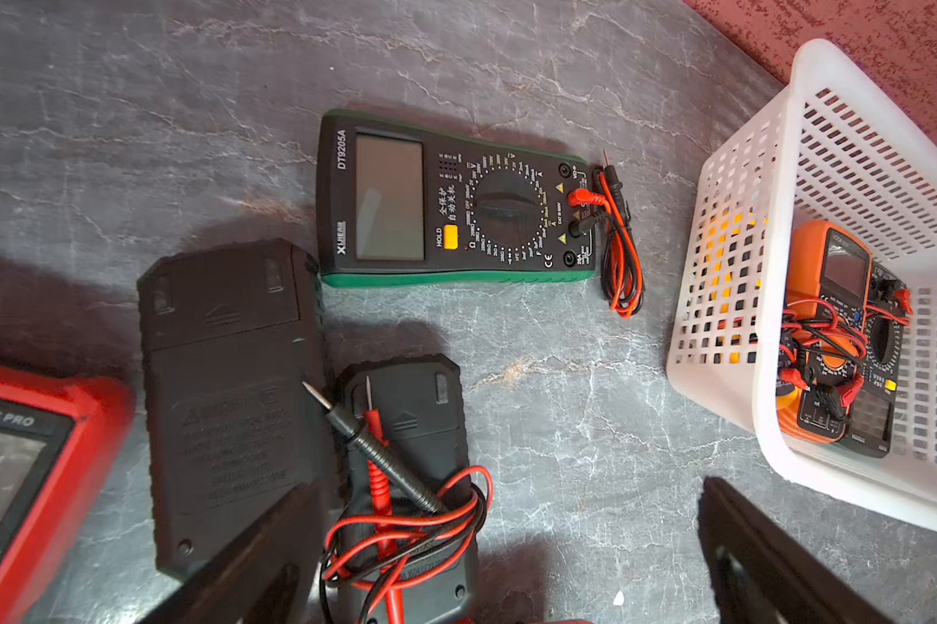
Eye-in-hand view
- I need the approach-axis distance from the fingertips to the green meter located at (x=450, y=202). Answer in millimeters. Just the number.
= 151
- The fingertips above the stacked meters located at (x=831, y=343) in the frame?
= no
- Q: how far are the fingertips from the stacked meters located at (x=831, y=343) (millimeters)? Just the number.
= 338
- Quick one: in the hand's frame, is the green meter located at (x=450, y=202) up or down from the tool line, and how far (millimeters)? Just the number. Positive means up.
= 26
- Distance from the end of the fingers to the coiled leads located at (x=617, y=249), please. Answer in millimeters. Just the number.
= 204
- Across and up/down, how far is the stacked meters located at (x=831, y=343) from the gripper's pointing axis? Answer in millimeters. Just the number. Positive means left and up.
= (-260, -95)
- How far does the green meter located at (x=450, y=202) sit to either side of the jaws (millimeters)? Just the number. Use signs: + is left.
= 33
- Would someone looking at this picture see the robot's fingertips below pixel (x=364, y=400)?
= yes
